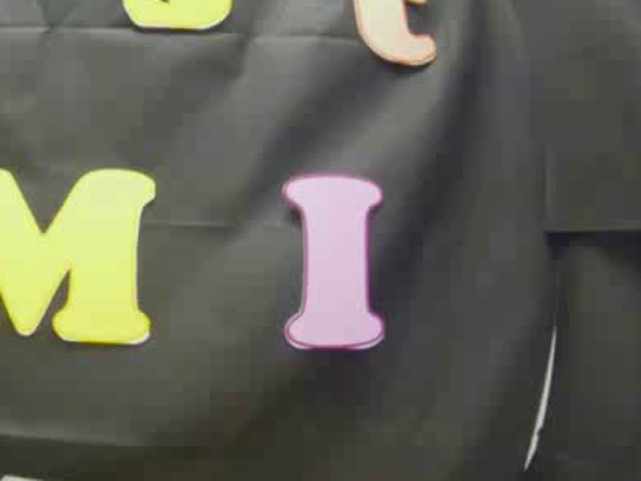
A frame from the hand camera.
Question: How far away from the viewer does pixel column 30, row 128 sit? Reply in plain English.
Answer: Pixel column 30, row 128 sits about 29.4 in away.

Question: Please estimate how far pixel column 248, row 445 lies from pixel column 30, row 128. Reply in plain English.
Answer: Somewhere around 26.4 in.

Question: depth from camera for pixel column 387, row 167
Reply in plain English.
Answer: I'd estimate 35.1 in.

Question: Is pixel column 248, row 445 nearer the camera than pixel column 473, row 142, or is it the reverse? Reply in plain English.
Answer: The nearer one is pixel column 248, row 445.

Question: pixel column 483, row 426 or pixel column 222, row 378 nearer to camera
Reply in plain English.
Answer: Looks like pixel column 222, row 378.

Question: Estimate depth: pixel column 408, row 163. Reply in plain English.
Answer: Its depth is about 35.5 in.

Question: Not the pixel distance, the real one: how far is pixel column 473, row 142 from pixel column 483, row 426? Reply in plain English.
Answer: Roughly 22.0 in.

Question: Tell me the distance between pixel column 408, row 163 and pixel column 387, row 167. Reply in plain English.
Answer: Around 1.7 in.

